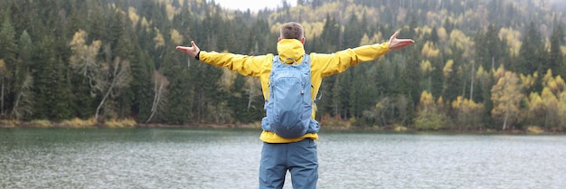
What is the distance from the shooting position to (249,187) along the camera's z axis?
25141 mm

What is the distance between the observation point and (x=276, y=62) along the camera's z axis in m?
6.31

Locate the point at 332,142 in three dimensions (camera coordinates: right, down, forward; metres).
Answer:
(5.21, 5.06, 61.97)

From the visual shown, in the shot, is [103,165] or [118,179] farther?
[103,165]

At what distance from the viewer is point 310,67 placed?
631 centimetres

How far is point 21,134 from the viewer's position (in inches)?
2179

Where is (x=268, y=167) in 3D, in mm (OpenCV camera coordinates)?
(-152, 794, 6355)

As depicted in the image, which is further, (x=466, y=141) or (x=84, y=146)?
(x=466, y=141)

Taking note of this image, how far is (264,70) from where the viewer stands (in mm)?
6453

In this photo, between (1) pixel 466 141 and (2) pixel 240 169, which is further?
(1) pixel 466 141

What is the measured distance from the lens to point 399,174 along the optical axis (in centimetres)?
3303

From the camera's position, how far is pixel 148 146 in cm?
4791

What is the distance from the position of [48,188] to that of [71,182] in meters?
2.07

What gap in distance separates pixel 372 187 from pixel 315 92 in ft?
70.1

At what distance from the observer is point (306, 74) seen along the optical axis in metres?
6.17

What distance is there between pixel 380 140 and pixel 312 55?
6445 cm

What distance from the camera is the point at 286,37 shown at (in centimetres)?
642

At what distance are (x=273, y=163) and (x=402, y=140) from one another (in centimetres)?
6653

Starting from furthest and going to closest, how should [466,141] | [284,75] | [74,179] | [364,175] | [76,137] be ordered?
[466,141] > [76,137] > [364,175] > [74,179] > [284,75]

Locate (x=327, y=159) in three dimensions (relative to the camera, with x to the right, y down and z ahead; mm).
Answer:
(3081, 4482, 40375)

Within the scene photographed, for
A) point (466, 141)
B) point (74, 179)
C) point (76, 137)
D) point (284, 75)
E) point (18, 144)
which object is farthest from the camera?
point (466, 141)

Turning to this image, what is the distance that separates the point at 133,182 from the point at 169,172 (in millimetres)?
4425

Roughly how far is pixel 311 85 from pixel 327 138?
64254 mm
